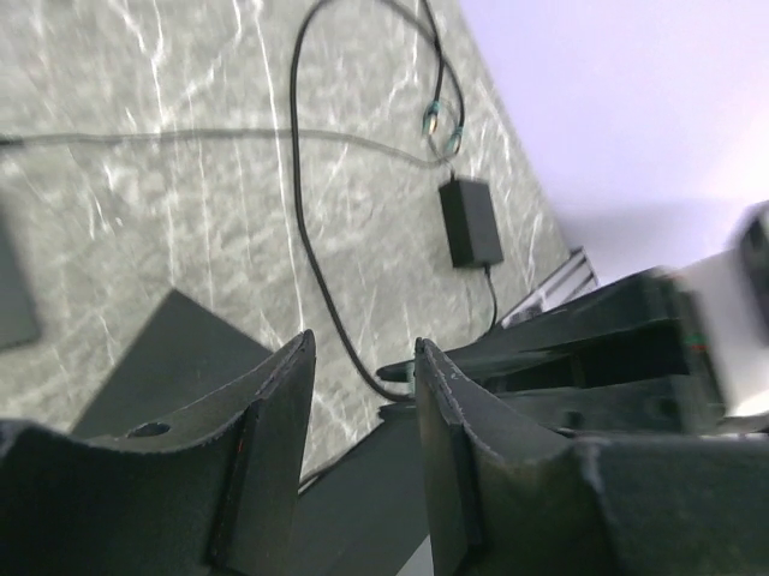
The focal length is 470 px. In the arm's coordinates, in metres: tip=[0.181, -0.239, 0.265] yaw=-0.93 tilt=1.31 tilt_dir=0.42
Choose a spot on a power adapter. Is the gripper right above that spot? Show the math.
Power adapter: pixel (465, 198)
Where the gripper would land: (165, 404)
Gap right in the image: about 0.287 m
Gap up in the image: about 0.255 m
Image right, in the arm's axes = (cos(yaw), sin(yaw)) = (cos(-0.93), sin(-0.93)) = (0.598, -0.802)
Image up, in the arm's axes = (-sin(yaw), cos(yaw)) = (0.802, 0.598)
Move = gap right * image right + gap up * image up = 0.287 * (0.598, -0.802) + 0.255 * (0.802, 0.598) = (0.376, -0.078) m
New position = tip + move = (0.181, -0.239) + (0.376, -0.078) = (0.557, -0.317) m
Length of the move = sqrt(0.376^2 + (-0.078)^2) = 0.384 m
Lined up (within 0.02 m)? 0.384 >= 0.02, so no
